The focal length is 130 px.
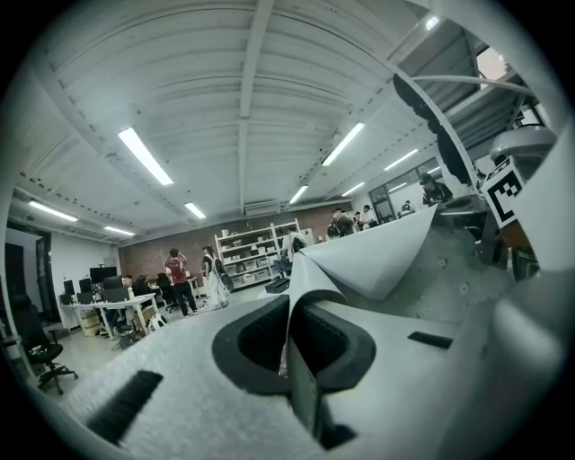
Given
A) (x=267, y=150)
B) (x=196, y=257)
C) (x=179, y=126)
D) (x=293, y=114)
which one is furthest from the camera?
(x=196, y=257)

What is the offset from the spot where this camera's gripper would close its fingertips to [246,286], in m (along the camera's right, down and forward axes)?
(-1.434, 1.984, 4.360)

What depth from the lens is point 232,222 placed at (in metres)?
4.876

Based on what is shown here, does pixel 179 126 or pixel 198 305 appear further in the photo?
pixel 198 305

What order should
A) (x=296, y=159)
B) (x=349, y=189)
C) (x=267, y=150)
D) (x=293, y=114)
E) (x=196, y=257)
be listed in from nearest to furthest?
(x=293, y=114) → (x=267, y=150) → (x=296, y=159) → (x=196, y=257) → (x=349, y=189)

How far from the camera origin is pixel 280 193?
4576 mm

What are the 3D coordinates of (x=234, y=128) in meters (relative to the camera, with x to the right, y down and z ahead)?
(-0.747, -1.437, 1.614)

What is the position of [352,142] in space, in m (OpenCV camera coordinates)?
(1.439, -1.897, 2.500)

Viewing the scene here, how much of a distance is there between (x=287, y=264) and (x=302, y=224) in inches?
99.65

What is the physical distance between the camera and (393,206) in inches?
188.57

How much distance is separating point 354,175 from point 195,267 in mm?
6512

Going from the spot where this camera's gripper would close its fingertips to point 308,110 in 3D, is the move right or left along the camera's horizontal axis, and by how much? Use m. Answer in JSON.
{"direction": "right", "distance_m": 0.305}

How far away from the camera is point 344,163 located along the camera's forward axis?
3.387 metres

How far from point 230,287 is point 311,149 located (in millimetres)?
3658

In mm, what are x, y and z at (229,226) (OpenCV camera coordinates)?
(-2133, -70, 4803)

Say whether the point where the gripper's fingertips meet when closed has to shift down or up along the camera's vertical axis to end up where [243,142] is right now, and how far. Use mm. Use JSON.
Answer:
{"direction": "up", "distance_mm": 1329}

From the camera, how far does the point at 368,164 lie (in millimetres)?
3713

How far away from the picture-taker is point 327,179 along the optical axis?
427.1 cm

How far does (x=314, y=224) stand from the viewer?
5503 millimetres

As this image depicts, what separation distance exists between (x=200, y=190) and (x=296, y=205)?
3465mm

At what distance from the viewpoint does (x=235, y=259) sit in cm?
430.4

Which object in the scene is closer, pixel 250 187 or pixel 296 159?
pixel 296 159

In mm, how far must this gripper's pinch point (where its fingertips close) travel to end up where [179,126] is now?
2241

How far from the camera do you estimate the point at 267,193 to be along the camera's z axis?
168.22 inches

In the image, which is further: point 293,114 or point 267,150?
point 267,150

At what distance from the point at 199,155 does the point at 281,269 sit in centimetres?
290.4

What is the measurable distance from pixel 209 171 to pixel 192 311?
3.242 meters
